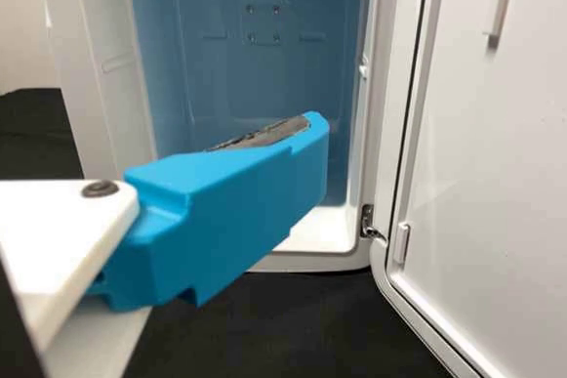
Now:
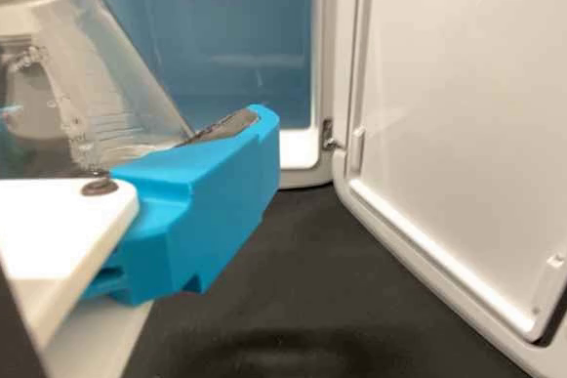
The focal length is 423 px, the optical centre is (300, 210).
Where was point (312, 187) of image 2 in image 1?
[347, 271]
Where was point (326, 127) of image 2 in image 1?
[366, 212]
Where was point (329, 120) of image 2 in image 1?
[369, 205]
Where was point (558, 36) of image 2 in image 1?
out of view
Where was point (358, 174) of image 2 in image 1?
[401, 267]
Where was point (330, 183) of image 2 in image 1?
[368, 269]
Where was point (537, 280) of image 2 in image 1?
out of view
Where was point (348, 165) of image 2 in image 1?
[390, 256]
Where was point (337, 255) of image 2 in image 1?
[375, 359]
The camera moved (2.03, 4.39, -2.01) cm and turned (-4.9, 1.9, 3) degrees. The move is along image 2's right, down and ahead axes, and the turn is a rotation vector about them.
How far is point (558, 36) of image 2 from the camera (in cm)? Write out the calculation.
Match in image 1: out of view, so can't triangulate
Depth by eye ≈ 19.2 cm
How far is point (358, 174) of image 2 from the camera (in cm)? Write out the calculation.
Match in image 1: (401, 267)
Lens distortion: small
Corrected for the turn = (401, 267) rotated by (4.9, -1.9, -3) degrees = (387, 225)
Parallax in y = 225 - 174 = 51 px
Pixels from centre = 225 - 210 = 15 px
Depth = (focal length · move down - pixels from centre · move ahead) / parallax = (423 · 4.39 - 15 · (-2.01)) / 51 = (1856.97 - (-30.15)) / 51 = 1887.12 / 51 = 37.0 cm
